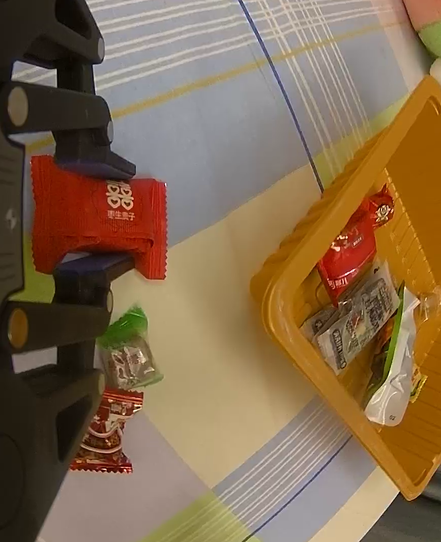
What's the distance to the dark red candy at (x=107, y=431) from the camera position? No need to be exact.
0.16 m.
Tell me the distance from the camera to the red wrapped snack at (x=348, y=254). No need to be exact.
0.21 m.
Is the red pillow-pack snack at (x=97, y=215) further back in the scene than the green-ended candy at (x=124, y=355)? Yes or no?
No.
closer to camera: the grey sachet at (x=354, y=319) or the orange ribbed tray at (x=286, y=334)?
The orange ribbed tray.
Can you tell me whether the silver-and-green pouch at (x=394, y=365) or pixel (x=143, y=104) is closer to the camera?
Pixel (x=143, y=104).
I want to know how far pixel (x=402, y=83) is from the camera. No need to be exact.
0.31 m.
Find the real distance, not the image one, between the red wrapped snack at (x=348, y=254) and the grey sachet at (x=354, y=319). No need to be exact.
0.05 m.
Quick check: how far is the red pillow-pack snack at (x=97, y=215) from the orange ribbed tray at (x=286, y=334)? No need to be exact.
0.09 m.
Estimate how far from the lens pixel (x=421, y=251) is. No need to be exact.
0.31 m.
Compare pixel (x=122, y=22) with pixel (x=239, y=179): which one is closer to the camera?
Pixel (x=122, y=22).
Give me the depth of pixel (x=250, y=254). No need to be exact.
0.22 m.
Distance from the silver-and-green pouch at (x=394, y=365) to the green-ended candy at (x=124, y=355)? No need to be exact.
0.20 m.
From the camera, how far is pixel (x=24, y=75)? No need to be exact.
0.14 m.
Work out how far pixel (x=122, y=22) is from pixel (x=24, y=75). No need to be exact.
0.06 m.
